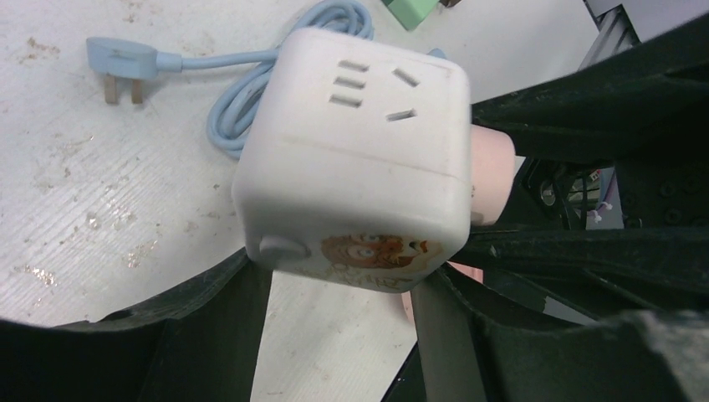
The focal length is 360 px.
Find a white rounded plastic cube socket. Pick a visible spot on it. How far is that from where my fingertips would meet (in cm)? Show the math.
Where the fingertips would meet: at (339, 246), depth ≈ 14.9 cm
White rounded plastic cube socket: at (350, 193), depth ≈ 7.8 cm
Forward = object depth - fingertip depth = 7.8 - 14.9 = -7.1 cm
Right of the fingertips ≈ 0.5 cm
Down from the fingertips ≈ -2.0 cm
Straight-line distance = sqrt(forward^2 + right^2 + down^2) = sqrt((-7.1)^2 + 0.5^2 + (-2.0)^2) = 7.4 cm
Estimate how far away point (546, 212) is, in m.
0.44
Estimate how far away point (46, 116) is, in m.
0.21
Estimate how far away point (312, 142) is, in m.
0.08
